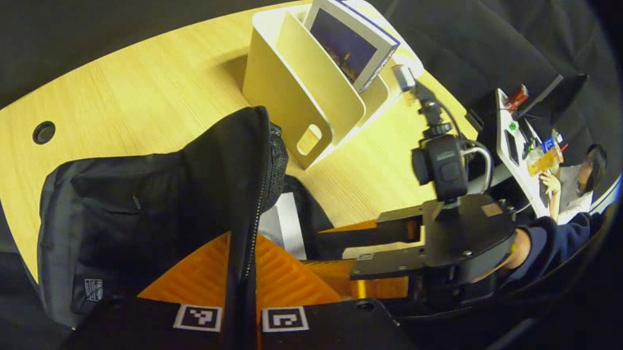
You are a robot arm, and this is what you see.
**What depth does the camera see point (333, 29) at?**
372 millimeters

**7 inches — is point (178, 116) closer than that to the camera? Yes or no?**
No

